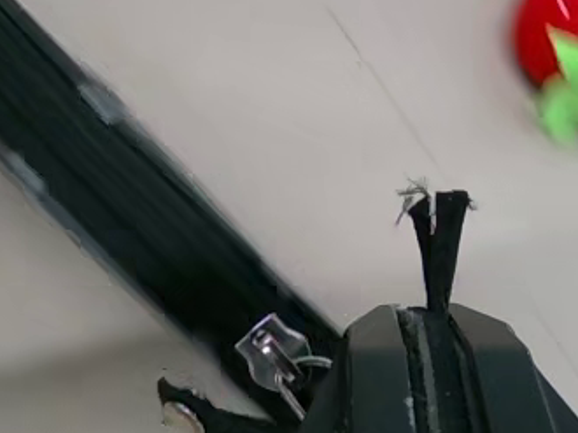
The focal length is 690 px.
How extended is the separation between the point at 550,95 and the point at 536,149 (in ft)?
0.089

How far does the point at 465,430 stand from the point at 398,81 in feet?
0.894

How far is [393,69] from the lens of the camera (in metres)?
0.324

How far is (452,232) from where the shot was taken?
0.312ft

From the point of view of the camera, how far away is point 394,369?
71mm

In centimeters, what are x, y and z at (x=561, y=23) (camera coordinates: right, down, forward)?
(13.3, -9.4, 33.2)

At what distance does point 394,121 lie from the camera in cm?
30.7

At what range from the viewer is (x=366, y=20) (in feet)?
1.093

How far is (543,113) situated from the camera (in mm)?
344

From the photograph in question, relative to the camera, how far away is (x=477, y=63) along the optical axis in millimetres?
354

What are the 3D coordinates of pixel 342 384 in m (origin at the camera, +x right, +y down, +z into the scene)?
(0.006, 0.018, 0.072)

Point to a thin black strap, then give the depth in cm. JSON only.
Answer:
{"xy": [438, 244], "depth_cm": 9.4}

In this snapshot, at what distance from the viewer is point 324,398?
0.072 metres

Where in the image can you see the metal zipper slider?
(275, 351)

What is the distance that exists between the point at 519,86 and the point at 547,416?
323 mm
